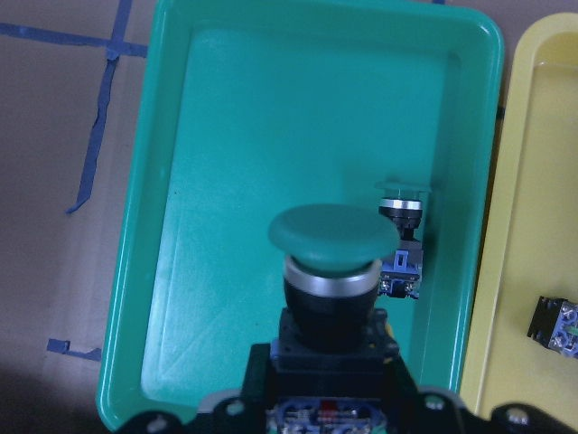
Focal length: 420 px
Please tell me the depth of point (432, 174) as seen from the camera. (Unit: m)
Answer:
0.315 meters
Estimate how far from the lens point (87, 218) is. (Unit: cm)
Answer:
32.7 centimeters
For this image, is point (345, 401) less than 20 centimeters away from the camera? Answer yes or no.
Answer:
yes
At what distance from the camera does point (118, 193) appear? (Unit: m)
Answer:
0.327 meters
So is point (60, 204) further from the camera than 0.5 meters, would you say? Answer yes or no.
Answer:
no
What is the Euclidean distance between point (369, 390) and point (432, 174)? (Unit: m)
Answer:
0.219 meters
